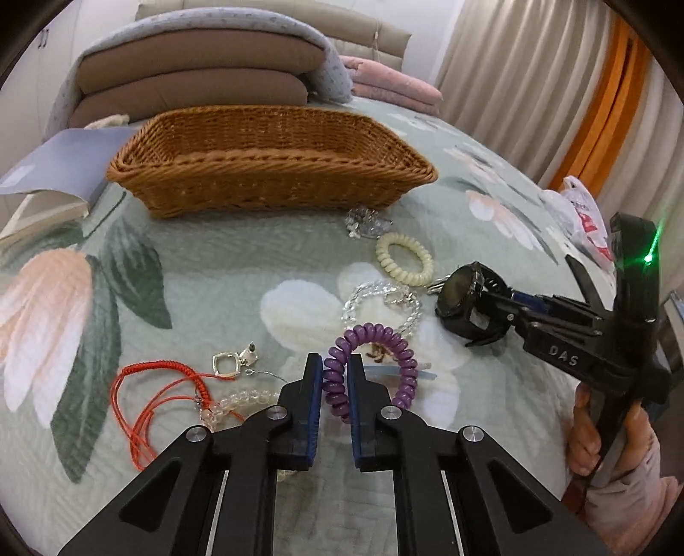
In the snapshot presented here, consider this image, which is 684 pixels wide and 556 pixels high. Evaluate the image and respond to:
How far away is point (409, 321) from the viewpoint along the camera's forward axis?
181mm

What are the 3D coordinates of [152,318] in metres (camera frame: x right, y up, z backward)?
(-0.113, -0.016, -0.133)

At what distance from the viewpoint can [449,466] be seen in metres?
0.06

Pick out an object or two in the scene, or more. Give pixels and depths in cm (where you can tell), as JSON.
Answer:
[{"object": "clear bead bracelet", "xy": [381, 306]}, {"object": "book", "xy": [56, 171]}, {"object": "silver pendant", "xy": [229, 364], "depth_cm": 13.1}, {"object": "purple spiral hair tie", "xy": [371, 368]}, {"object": "plastic bag", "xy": [577, 214]}, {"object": "wicker basket", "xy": [274, 163], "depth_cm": 16.0}]

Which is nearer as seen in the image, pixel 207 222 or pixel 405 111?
pixel 207 222

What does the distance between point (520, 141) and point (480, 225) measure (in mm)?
1699

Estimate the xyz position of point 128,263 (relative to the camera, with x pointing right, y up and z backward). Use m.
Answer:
(-0.155, 0.022, -0.151)

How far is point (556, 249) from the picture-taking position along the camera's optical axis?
39.5 cm

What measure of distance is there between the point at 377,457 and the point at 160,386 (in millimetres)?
115

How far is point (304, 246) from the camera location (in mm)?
205

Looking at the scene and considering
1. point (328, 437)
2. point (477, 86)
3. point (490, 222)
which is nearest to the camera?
point (328, 437)

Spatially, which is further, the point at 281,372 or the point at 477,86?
the point at 477,86

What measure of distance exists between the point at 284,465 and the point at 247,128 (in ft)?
1.12

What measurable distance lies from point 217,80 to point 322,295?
23.53 inches

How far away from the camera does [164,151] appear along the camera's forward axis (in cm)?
21.8

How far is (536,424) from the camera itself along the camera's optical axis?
0.14 m

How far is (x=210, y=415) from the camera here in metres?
0.11

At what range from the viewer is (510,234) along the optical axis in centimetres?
34.3
